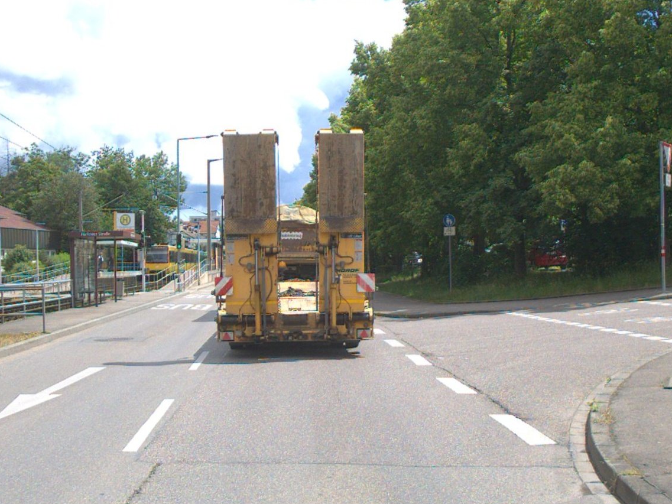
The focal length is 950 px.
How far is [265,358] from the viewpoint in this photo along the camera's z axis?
15164 millimetres

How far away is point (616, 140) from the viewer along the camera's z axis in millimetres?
27029

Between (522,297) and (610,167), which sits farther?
(522,297)

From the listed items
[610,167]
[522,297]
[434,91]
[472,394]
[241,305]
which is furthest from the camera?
[434,91]

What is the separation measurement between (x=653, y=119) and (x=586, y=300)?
31.0 feet

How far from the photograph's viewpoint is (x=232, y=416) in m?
9.44

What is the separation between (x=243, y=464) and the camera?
736 cm

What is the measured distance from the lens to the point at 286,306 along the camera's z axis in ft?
50.8

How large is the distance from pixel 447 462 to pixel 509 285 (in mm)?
28954

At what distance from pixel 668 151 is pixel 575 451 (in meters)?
18.7

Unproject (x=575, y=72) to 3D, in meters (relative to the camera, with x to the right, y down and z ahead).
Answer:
(7.01, -4.99, 28.27)

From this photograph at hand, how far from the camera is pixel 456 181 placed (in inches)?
1309

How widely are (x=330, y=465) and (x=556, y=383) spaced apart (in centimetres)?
497

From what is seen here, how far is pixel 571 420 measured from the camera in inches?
361

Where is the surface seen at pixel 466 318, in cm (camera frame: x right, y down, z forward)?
(318, 155, 2346)

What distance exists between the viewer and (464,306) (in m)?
28.4

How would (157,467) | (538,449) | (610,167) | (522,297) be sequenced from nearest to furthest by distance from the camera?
1. (157,467)
2. (538,449)
3. (610,167)
4. (522,297)

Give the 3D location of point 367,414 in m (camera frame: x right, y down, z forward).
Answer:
(0.32, 1.57, 9.64)

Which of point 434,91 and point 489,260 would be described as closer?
point 434,91

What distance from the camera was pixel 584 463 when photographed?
7344mm

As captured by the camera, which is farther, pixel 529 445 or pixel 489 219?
pixel 489 219

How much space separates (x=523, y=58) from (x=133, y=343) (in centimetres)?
2306

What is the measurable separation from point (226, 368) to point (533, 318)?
389 inches
